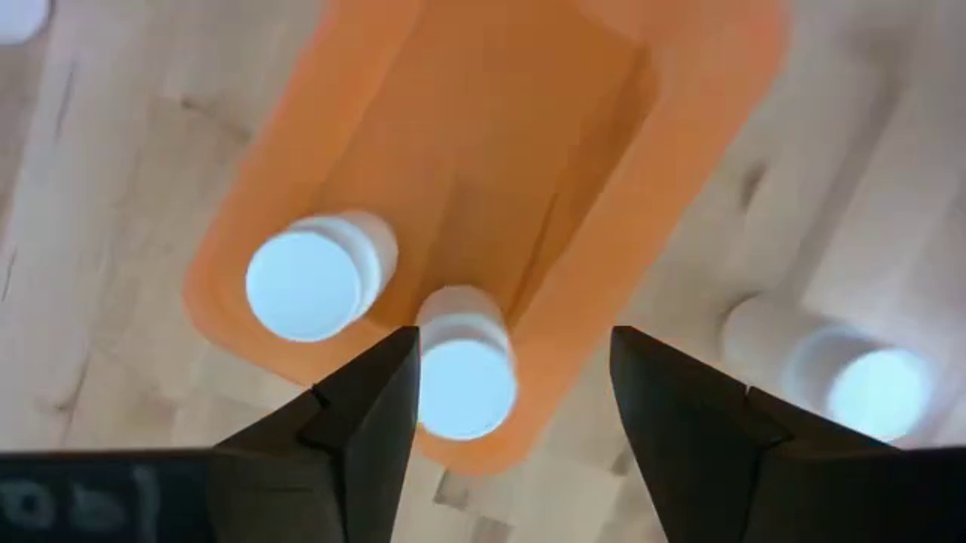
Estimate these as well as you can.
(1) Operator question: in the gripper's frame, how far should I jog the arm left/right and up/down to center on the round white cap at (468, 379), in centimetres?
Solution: To center the round white cap at (468, 379) on the tool axis, the gripper moves 1.5 centimetres to the left and 4.2 centimetres down.
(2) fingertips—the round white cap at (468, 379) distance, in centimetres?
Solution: Around 7.1 centimetres to the round white cap at (468, 379).
